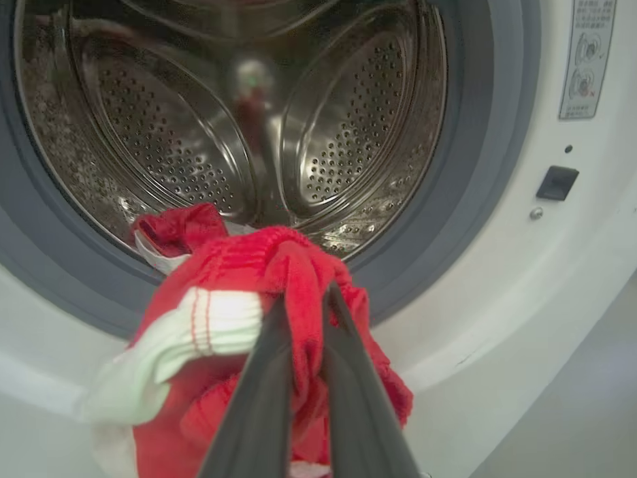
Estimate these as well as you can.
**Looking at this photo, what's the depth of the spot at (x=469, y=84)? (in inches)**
7.8

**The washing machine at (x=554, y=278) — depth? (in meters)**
0.246

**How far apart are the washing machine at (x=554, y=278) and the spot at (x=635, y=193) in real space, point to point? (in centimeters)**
7.4

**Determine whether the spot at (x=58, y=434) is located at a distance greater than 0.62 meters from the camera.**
No

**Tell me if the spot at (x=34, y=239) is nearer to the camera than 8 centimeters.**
No

